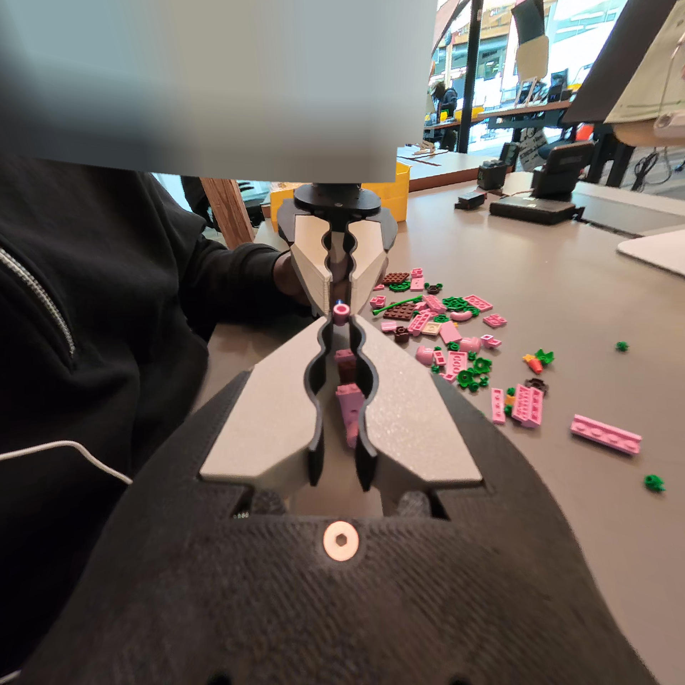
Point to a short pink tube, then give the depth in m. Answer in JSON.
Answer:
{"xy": [341, 310], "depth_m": 0.144}

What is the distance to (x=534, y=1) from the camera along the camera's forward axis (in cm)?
183.5

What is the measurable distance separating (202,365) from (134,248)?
126mm

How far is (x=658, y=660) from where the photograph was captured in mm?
113

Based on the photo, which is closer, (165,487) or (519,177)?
(165,487)

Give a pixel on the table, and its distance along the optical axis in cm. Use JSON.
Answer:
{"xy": [564, 307], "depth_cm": 30.0}

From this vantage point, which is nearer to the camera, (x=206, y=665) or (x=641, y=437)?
(x=206, y=665)

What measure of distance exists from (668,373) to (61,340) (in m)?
0.416

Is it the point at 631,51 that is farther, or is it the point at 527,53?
the point at 527,53

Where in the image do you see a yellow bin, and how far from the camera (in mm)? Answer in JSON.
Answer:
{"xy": [392, 196], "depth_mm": 582}

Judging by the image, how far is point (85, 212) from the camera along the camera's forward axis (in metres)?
0.229

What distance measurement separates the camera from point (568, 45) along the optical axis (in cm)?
439.5

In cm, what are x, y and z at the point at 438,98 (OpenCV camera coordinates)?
(130.4, -332.4, 391.1)

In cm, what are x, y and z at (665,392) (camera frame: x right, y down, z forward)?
(22.9, 3.6, 20.4)

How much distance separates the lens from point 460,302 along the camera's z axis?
13.04 inches

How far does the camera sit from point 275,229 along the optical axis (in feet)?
2.065

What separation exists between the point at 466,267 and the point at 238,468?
1.372ft

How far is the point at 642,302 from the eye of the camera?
0.940ft

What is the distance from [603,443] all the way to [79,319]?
35.1cm

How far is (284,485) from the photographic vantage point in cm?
6.8
